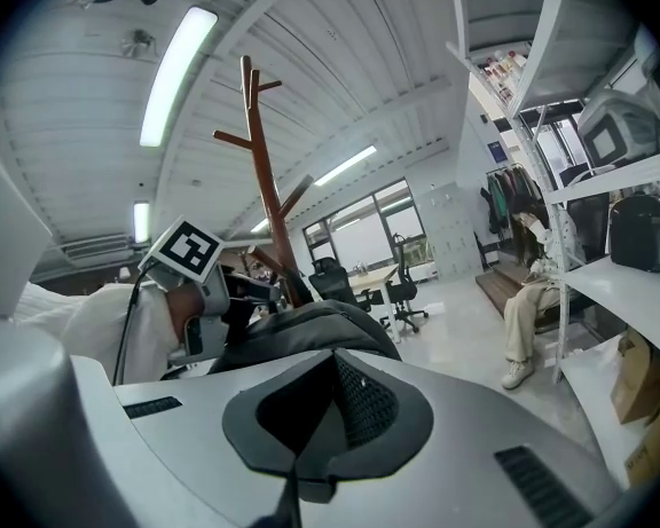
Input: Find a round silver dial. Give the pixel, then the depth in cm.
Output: Round silver dial not visible
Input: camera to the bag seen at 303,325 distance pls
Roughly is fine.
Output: 22 cm
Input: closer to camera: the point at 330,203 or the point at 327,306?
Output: The point at 327,306
